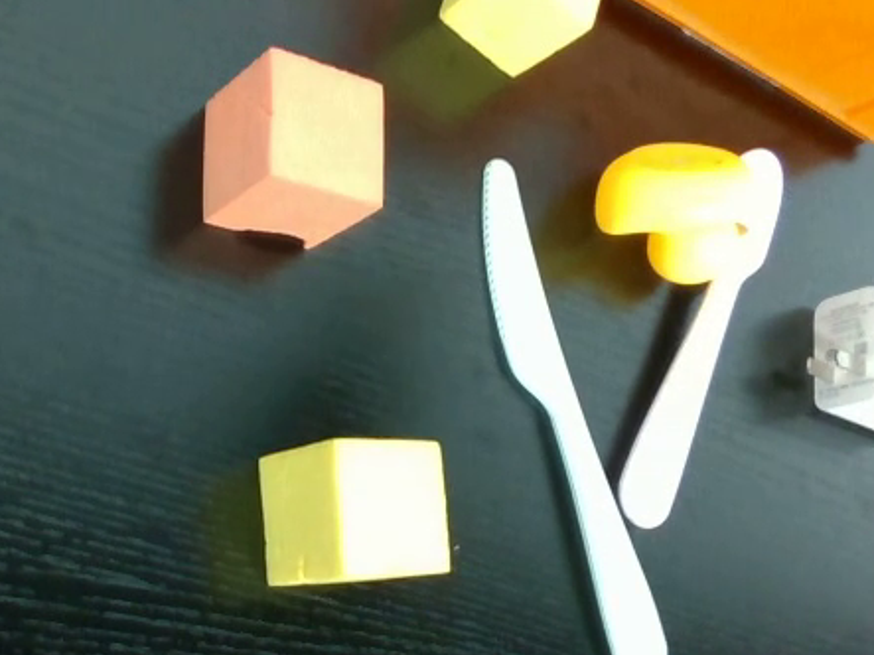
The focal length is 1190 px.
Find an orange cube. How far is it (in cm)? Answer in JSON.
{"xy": [292, 150], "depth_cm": 31.9}
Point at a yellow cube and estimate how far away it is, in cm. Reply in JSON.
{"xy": [354, 506], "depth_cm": 31.2}
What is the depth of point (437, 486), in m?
0.329
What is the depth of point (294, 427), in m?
0.353
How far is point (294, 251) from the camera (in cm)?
36.4
